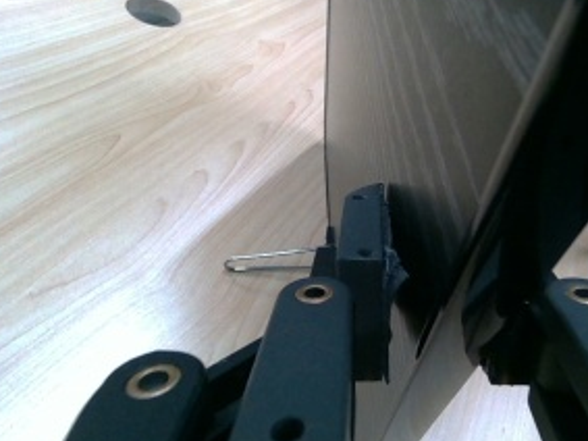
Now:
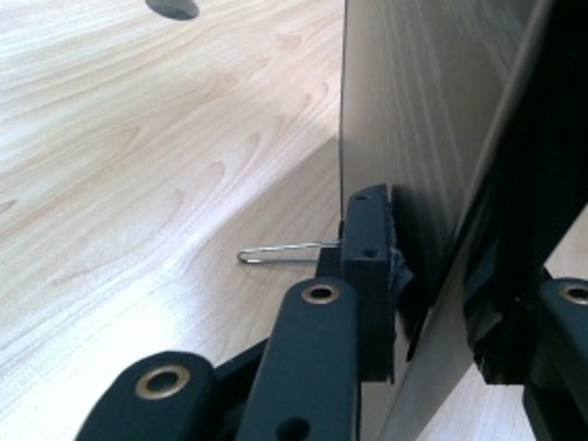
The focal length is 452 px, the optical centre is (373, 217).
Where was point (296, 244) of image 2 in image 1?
[283, 250]
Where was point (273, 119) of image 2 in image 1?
[257, 126]
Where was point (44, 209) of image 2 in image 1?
[21, 219]
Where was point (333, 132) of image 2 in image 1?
[318, 138]
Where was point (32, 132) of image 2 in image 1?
[7, 140]
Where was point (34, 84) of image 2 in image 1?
[10, 91]
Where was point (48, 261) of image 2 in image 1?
[25, 273]
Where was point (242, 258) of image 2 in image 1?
[228, 266]
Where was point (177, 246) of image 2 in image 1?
[160, 256]
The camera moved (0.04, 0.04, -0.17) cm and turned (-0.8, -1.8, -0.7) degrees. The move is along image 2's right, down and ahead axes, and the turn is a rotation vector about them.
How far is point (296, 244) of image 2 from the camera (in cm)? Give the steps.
Match in image 1: (283, 250)
Lens distortion: small
With the camera's turn undone = (283, 250) rotated by (0.8, 1.8, 0.7) degrees = (297, 242)
Disparity in y = 242 - 244 = -2 px, too small to triangulate
Depth by eye ≈ 33.2 cm
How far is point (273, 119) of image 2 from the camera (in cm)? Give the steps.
Match in image 1: (257, 126)
Lens distortion: small
With the camera's turn undone = (257, 126) rotated by (0.8, 1.8, 0.7) degrees = (273, 119)
Disparity in x = 273 - 273 = 0 px, too small to triangulate
Depth by eye ≈ 40.1 cm
